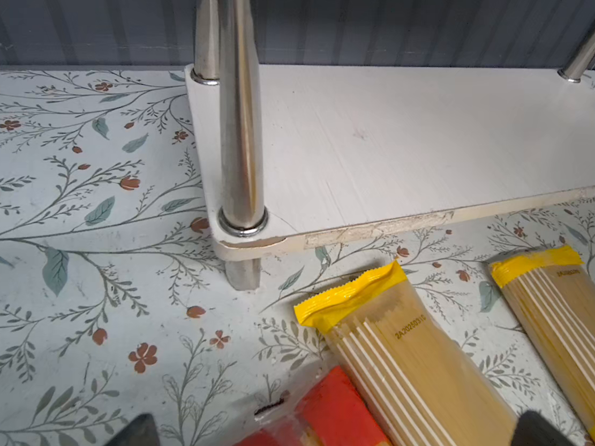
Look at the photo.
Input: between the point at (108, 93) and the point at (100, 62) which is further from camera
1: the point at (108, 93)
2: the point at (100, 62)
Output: 2
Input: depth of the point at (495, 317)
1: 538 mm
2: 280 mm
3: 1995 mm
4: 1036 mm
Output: 2
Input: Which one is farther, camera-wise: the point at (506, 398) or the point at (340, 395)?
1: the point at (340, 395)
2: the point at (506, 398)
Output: 2
